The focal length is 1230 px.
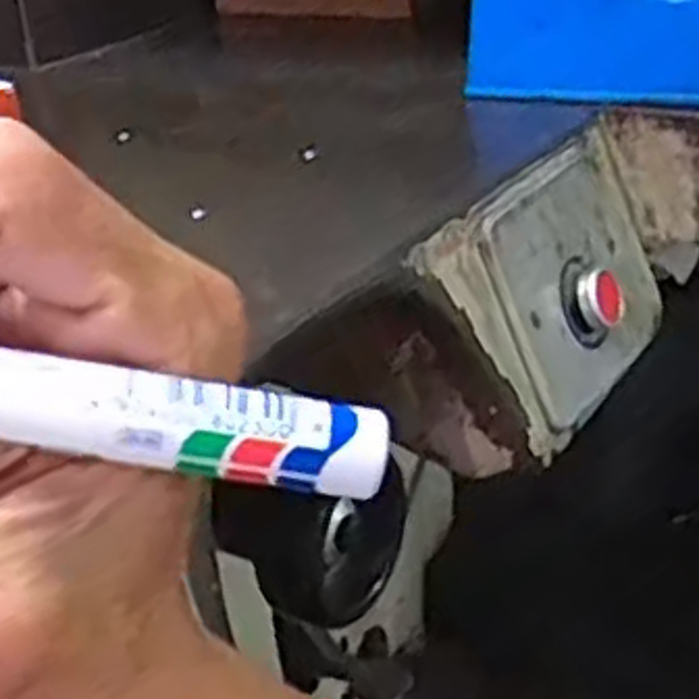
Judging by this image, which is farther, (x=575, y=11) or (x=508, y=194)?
(x=575, y=11)

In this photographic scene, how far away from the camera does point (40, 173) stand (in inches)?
7.34

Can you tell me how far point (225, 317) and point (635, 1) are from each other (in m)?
0.43

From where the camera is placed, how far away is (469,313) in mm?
492

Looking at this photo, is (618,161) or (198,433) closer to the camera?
(198,433)

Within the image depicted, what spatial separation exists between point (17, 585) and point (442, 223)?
0.32 m

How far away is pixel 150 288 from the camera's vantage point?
0.20 meters

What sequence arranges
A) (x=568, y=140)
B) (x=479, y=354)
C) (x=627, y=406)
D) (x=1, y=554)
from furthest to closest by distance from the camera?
(x=627, y=406) > (x=568, y=140) > (x=479, y=354) > (x=1, y=554)

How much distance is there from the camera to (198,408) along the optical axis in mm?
194

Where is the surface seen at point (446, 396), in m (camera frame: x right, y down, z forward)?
(0.039, 0.019, 0.497)

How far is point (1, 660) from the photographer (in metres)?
0.18

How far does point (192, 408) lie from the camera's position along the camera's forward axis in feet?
0.64

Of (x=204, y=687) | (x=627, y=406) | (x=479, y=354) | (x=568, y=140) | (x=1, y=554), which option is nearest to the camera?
(x=1, y=554)

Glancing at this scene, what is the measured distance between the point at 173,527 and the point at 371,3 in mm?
710

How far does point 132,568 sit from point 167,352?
3.7 cm

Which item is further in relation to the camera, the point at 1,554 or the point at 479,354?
the point at 479,354

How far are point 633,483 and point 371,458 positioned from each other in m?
1.65

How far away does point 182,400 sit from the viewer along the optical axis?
194mm

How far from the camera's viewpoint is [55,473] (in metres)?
0.20

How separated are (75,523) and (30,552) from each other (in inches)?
0.44

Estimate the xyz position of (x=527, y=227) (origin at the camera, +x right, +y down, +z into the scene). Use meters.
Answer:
(0.077, -0.053, 0.528)

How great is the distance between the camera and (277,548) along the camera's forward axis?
0.44 metres

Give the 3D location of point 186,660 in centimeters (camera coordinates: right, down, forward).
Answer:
(-3.2, 6.2, 24.6)
